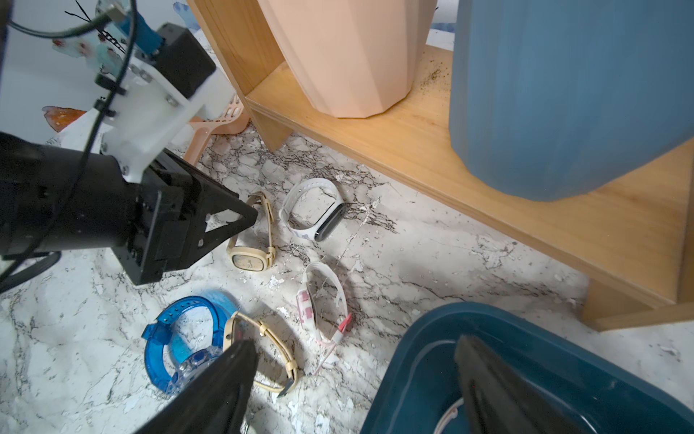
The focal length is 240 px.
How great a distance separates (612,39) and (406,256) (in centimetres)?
18.2

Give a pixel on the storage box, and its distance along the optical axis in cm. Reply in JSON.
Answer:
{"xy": [564, 352], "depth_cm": 13.1}

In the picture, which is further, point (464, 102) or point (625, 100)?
point (464, 102)

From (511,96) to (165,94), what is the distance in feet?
0.603

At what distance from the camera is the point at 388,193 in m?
0.266

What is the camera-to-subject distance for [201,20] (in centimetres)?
19.2

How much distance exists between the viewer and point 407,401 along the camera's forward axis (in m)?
0.175

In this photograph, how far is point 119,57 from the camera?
469mm

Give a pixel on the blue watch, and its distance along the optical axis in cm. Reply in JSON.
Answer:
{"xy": [180, 339], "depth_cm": 22.4}

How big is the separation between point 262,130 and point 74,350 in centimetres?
27.3

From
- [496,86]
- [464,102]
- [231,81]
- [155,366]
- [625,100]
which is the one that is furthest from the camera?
[231,81]

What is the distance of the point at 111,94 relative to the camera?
5.21 inches

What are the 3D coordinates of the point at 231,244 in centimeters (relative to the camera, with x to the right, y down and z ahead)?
(-11.1, 2.6, 23.1)

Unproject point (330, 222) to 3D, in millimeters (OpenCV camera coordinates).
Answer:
(-18, 7, 243)

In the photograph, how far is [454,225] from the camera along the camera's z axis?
23.9cm

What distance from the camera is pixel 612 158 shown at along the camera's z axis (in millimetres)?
108

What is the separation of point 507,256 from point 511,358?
8.3cm

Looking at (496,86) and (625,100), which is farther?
(496,86)

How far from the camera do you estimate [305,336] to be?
21.2 cm
